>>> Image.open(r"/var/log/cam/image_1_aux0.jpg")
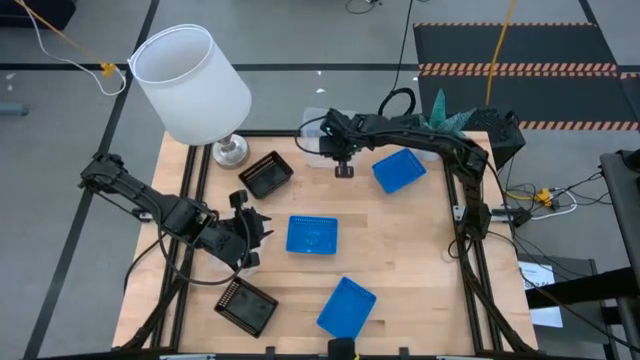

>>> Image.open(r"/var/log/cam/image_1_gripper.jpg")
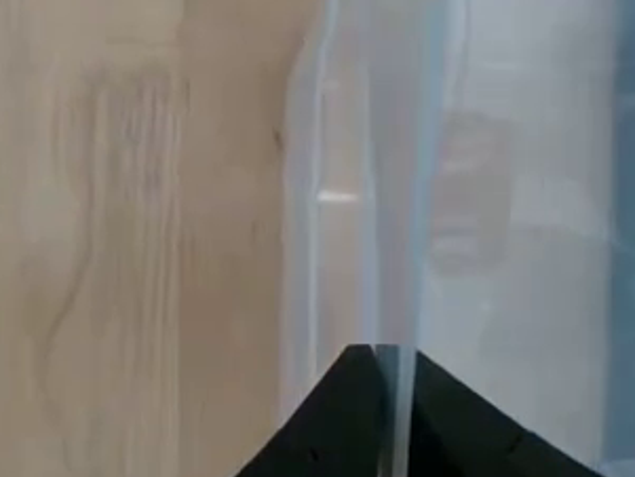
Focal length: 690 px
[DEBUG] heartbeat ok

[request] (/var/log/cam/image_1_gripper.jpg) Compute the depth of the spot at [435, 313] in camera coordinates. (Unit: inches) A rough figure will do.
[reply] 9
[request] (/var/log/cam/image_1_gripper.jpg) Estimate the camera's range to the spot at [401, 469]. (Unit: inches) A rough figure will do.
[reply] 3
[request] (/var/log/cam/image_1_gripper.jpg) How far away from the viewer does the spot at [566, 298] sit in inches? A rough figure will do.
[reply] 9
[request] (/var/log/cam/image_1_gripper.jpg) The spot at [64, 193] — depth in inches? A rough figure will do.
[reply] 8
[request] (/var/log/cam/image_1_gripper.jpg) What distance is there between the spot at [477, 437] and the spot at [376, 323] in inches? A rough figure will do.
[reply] 6
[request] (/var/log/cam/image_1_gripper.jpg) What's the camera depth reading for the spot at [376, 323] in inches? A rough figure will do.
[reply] 9
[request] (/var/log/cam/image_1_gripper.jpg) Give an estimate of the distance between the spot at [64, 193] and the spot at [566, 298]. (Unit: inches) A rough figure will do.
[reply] 7
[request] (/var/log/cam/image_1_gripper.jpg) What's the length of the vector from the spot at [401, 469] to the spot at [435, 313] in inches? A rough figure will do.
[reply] 5
